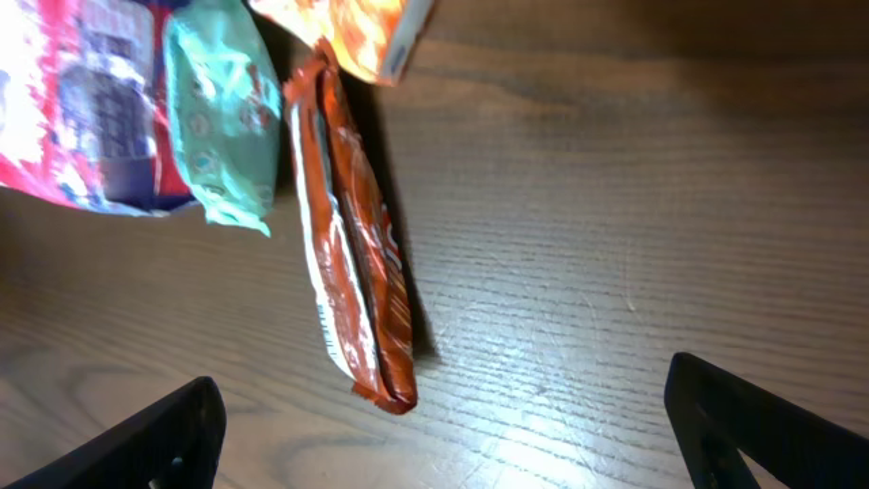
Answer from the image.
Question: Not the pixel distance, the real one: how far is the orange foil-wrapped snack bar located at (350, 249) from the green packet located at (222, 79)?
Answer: Straight line: 9.7 cm.

